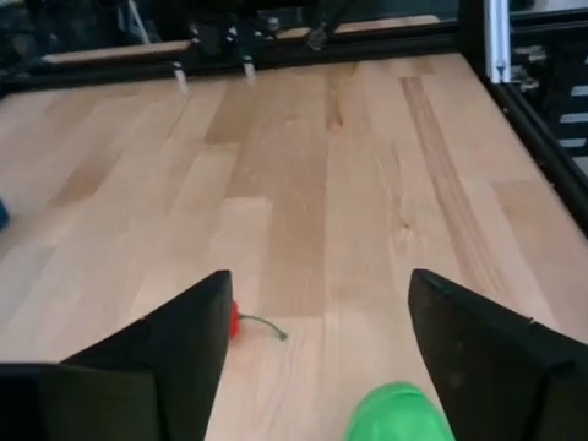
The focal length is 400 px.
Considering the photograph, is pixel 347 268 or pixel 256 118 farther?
pixel 256 118

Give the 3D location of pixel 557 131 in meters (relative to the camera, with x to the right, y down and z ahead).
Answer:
(0.397, -0.134, 0.611)

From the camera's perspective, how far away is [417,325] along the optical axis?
0.094 metres

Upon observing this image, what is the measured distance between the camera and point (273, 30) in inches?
25.51

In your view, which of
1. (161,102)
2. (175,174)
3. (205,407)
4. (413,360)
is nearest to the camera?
(205,407)

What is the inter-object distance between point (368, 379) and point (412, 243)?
0.377 ft

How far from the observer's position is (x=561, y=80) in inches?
22.14

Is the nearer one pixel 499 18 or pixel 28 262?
pixel 28 262

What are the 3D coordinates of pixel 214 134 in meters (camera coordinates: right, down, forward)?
(-0.093, -0.101, 0.462)

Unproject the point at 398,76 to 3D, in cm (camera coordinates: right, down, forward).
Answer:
(13.6, -18.8, 52.5)

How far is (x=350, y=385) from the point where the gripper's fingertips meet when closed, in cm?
13.9

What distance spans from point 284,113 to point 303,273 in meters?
0.256

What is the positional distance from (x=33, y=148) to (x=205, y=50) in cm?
27.5

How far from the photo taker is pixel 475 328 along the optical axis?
7.5 centimetres

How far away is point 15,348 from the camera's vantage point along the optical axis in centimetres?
26.4

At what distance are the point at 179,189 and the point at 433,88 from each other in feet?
1.069

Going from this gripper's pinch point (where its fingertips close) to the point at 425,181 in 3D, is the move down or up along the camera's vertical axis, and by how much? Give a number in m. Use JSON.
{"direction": "up", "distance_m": 0.054}

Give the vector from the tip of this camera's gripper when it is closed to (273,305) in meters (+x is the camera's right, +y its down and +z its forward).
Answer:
(-0.020, 0.038, 0.162)

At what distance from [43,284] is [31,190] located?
0.524 feet

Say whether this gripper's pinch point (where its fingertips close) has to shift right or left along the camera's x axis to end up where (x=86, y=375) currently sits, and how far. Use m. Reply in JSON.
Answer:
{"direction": "left", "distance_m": 0.027}

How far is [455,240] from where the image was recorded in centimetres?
30.0

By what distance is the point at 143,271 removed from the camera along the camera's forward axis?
12.14 inches

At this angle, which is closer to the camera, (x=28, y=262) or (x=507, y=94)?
(x=28, y=262)

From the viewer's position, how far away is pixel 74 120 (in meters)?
0.535

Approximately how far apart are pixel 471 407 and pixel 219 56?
0.601 meters

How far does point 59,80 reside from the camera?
632 mm

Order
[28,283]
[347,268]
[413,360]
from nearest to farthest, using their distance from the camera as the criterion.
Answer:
[413,360]
[347,268]
[28,283]
